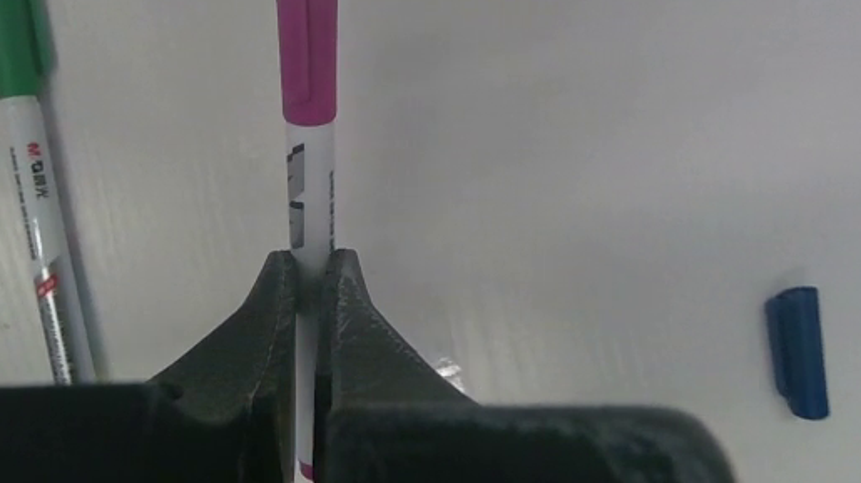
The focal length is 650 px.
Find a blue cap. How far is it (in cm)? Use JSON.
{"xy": [791, 311], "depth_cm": 20.5}
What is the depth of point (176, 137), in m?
0.186
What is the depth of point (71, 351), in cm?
17.8
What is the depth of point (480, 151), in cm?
19.8
